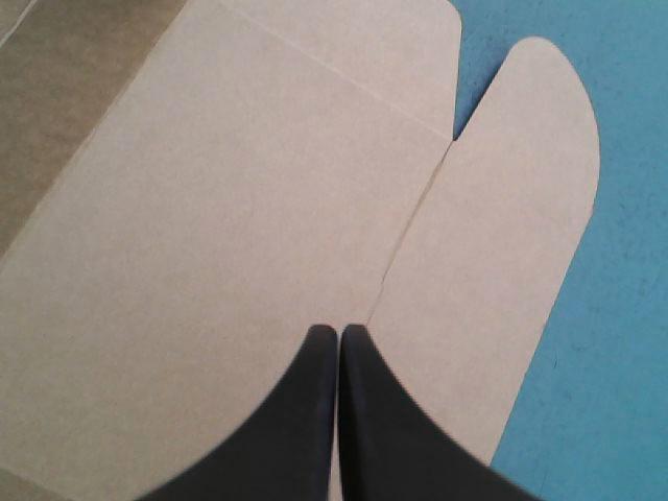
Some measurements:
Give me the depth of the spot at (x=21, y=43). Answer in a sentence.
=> The spot at (x=21, y=43) appears at a camera distance of 312 mm.
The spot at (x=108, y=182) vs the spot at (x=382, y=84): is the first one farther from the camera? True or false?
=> False
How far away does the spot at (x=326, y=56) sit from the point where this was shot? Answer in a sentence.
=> The camera sees the spot at (x=326, y=56) at a depth of 340 mm.
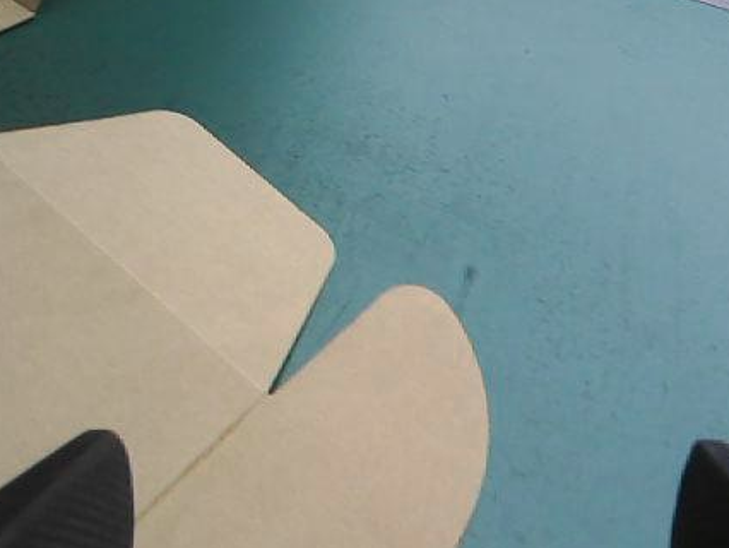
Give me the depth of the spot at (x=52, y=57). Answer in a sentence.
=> The spot at (x=52, y=57) appears at a camera distance of 481 mm.
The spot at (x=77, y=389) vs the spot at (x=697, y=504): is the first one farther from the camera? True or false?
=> True
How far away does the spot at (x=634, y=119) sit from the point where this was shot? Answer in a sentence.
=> The camera sees the spot at (x=634, y=119) at a depth of 541 mm.
